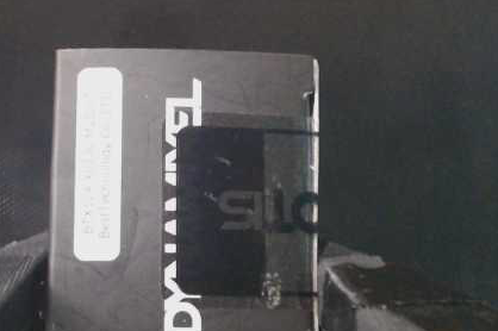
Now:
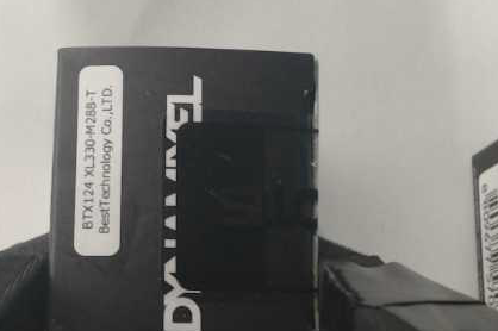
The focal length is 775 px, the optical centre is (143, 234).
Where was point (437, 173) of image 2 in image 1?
out of view
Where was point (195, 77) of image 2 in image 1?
moved
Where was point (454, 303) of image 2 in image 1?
on the gripper
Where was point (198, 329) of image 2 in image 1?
moved
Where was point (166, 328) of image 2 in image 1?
moved
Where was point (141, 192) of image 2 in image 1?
moved
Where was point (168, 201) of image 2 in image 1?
moved
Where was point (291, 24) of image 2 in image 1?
out of view
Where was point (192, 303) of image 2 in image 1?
moved
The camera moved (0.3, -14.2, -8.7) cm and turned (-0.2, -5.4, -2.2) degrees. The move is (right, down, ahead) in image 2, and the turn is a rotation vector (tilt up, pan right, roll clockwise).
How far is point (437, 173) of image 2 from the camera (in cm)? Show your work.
In image 1: out of view, so can't triangulate
Depth by eye ≈ 19.7 cm
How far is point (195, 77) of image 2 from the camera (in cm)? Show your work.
In image 1: it moved, so can't triangulate
Depth by eye ≈ 13.8 cm
